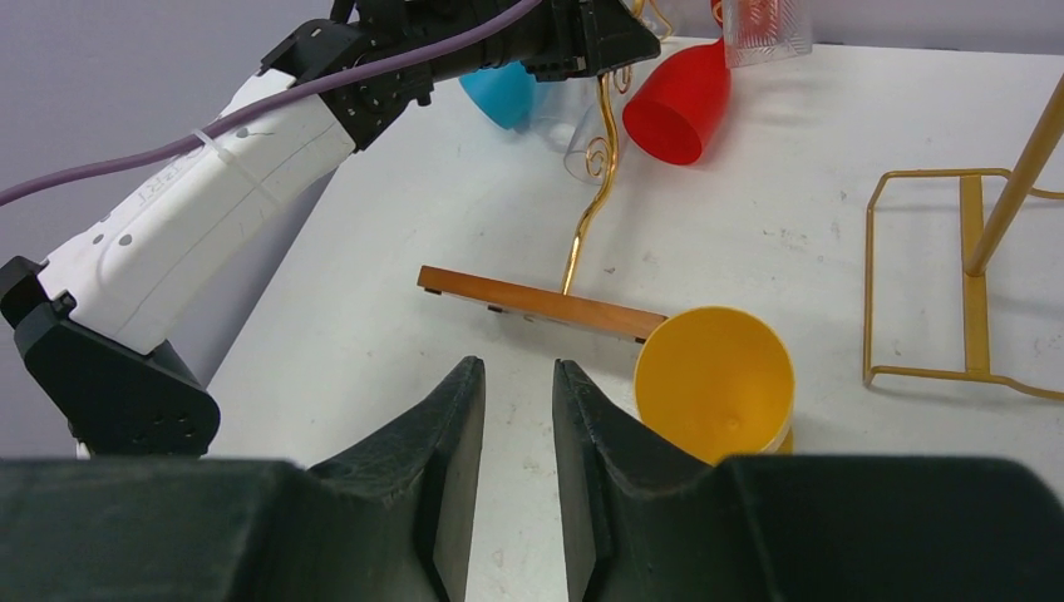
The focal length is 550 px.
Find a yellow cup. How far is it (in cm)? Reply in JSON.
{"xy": [714, 373], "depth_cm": 32.8}
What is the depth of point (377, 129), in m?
0.35
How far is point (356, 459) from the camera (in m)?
0.08
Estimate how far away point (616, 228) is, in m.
0.53
